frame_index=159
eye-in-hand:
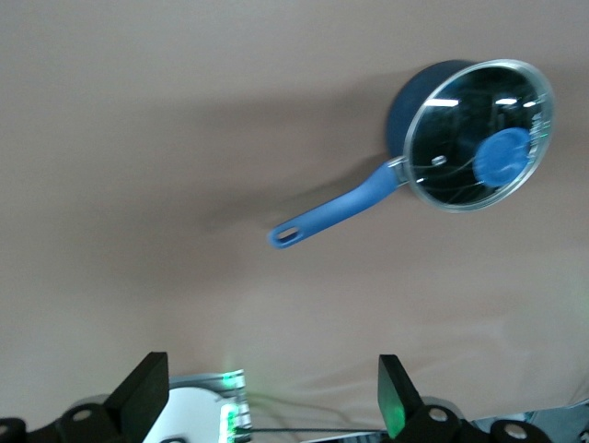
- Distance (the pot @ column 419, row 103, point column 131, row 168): 34.9 cm
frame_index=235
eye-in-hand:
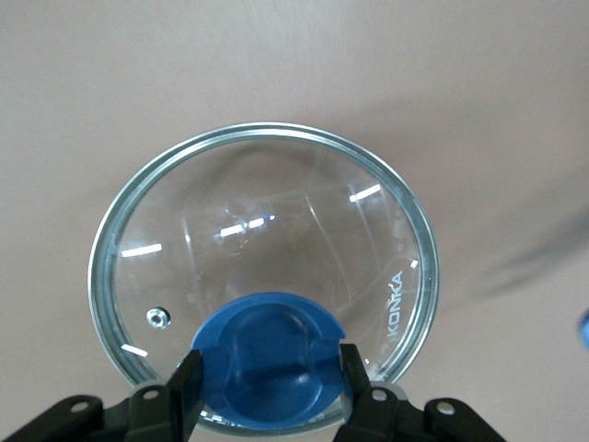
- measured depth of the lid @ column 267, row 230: 24.8 cm
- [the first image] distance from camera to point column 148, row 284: 53.0 cm
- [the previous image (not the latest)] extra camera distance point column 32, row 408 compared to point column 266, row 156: 16.1 cm
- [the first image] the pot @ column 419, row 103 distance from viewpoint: 38.4 cm
